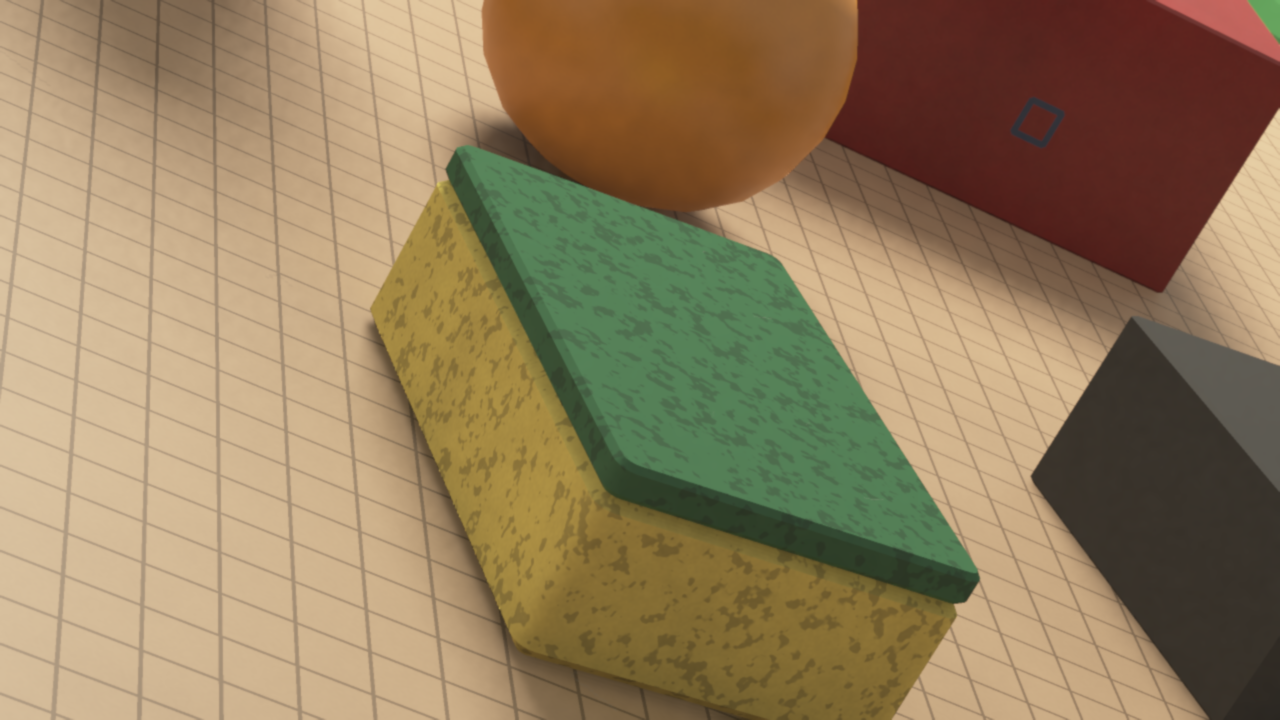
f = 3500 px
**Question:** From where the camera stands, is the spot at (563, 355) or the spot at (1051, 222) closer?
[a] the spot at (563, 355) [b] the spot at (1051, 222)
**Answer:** a

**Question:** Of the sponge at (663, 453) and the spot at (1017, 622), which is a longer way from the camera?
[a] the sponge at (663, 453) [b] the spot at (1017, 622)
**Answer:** b

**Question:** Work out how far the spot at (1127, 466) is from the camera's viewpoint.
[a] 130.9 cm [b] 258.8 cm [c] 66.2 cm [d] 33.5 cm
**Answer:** c

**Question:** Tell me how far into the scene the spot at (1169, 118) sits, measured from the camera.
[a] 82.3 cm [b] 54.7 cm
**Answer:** a

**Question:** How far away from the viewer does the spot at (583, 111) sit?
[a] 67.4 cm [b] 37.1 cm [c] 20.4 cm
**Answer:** a

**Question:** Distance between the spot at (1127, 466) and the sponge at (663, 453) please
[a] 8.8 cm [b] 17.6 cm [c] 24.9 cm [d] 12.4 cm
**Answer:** b

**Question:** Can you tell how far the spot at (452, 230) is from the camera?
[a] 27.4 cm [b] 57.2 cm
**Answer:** b

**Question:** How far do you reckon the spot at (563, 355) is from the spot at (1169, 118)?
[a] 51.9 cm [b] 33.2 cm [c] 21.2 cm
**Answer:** b

